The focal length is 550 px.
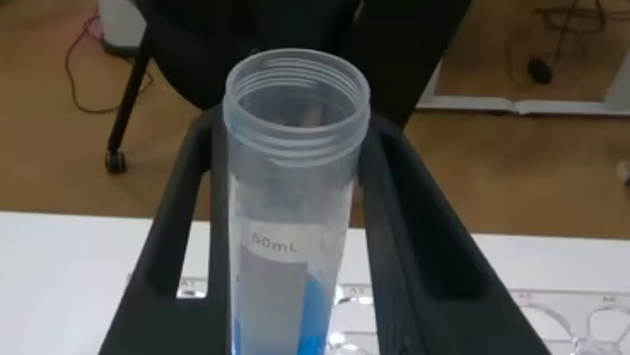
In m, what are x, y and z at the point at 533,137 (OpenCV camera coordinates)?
(0.624, -0.119, 1.672)

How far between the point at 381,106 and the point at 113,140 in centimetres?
76.0

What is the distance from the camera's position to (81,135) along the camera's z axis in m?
1.502

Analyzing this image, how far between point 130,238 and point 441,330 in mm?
289

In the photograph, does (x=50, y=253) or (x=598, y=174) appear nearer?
(x=50, y=253)

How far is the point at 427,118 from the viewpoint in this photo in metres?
1.695

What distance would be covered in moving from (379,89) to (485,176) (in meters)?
0.747

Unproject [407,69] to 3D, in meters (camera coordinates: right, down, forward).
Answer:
(0.144, -0.173, 0.890)

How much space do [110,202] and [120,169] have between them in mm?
111

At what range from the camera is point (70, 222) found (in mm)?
344

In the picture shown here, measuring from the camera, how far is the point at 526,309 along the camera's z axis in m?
0.251

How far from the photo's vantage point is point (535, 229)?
1.403m

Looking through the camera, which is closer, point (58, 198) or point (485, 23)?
point (58, 198)

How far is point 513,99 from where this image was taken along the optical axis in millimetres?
1814

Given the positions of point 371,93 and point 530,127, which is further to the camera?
point 530,127

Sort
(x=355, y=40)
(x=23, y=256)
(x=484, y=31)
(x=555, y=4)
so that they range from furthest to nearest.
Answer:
(x=555, y=4) > (x=484, y=31) > (x=355, y=40) > (x=23, y=256)

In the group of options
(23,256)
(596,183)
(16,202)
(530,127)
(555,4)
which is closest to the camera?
(23,256)

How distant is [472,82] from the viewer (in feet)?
6.134

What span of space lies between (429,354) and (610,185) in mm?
1642

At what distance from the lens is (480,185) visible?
4.932 ft

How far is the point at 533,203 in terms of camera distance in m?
1.465

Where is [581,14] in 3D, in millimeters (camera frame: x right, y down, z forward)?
(1053, -653, 2298)

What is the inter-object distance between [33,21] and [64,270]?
1.993 meters
